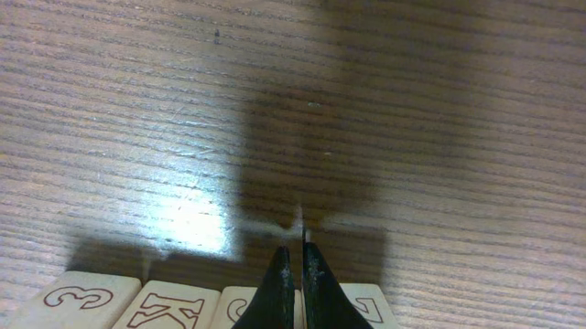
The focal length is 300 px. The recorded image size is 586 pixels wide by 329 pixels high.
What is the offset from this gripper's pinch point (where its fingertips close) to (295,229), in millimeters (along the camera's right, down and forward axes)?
(2, -10, 15)

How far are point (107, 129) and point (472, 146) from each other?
12.8cm

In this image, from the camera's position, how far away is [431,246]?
112 mm

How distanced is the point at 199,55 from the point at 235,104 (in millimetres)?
20

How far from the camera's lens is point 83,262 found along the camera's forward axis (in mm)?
111

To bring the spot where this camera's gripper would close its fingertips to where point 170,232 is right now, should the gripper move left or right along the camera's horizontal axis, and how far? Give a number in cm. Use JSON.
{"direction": "left", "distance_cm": 4.4}

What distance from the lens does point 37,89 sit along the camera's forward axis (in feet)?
0.32

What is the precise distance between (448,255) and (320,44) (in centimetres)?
9.1

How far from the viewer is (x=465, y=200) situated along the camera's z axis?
10.8cm

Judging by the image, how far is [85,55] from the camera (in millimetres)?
97

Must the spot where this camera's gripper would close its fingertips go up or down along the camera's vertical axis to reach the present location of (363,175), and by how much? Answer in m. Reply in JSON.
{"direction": "up", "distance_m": 0.031}

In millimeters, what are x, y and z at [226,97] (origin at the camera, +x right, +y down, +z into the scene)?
(-21, -22, 100)

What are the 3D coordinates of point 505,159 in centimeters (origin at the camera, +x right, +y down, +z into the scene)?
(7.7, -0.1, 10.6)

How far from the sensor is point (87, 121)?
101 millimetres

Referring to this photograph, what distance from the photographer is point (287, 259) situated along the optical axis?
0.271 feet

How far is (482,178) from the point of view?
10.7cm

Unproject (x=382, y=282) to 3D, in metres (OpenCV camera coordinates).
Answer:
(0.036, 0.046, 0.115)

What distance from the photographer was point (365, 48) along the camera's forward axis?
0.320 ft

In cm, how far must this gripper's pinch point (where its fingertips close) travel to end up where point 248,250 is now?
2.3

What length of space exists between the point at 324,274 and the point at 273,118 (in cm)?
5.3

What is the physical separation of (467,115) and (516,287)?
73 mm

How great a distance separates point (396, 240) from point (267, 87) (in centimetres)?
7.3
